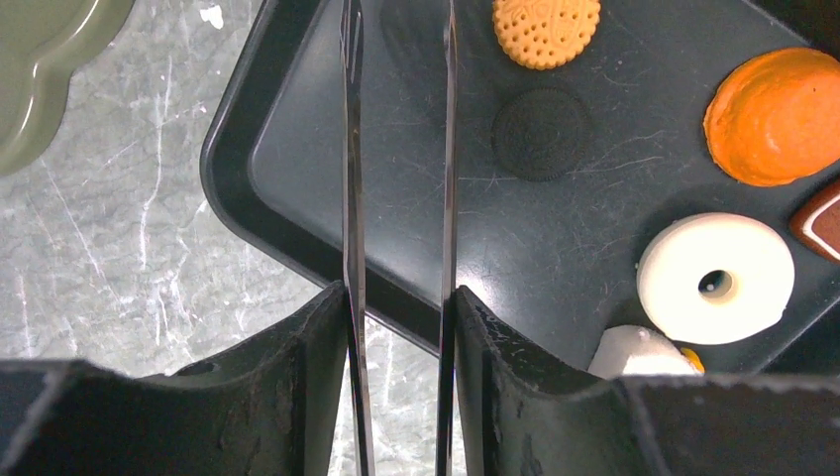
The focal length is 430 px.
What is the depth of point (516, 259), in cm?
24.2
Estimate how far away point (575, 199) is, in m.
0.23
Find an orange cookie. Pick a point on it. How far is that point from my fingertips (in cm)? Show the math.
Where the fingertips would meet: pixel (401, 291), depth ≈ 14.9 cm
Orange cookie: pixel (544, 27), depth ≈ 19.5 cm
Ahead = object depth − fingertip depth = 19.5 − 14.9 = 4.6 cm
Right of the fingertips ≈ 6.4 cm
Down from the fingertips ≈ -11.5 cm
Total distance = √(ahead² + right² + down²) = √(4.6² + 6.4² + (-11.5)²) = 13.9 cm
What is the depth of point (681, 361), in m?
0.21
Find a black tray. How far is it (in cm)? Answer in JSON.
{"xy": [555, 235], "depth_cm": 23.5}
